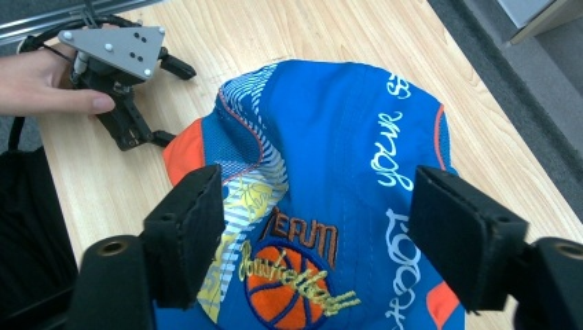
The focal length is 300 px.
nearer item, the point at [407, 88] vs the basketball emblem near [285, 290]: the basketball emblem near [285, 290]
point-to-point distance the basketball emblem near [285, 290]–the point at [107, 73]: 28.1 cm
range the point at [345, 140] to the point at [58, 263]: 40.9 cm
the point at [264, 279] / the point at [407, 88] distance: 12.0 cm
